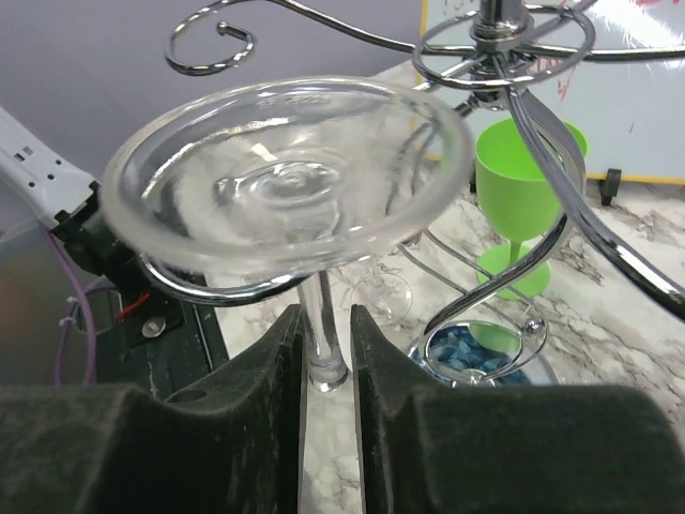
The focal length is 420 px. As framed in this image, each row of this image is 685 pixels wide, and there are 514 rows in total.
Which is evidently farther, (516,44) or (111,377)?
(111,377)

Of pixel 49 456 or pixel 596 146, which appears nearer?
pixel 49 456

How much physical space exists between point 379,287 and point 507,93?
0.343 meters

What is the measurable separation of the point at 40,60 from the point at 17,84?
4.8cm

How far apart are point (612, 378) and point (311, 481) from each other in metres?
0.279

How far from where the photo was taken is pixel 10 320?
570 mm

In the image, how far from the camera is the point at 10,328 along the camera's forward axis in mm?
561

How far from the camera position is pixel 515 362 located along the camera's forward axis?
0.369m

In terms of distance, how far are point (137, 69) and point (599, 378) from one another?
2.409 feet

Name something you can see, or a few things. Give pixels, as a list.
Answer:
- wine glass rack [503, 38]

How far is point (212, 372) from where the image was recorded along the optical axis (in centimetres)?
8.6

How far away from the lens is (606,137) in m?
0.465

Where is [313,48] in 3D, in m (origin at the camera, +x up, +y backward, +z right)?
(0.377, -0.743, -0.058)

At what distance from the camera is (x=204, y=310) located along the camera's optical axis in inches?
20.23

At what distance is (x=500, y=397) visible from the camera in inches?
1.28

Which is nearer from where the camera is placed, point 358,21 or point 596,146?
point 596,146

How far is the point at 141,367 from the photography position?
47.6cm

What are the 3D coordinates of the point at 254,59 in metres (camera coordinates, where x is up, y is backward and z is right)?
(0.343, -0.712, -0.157)
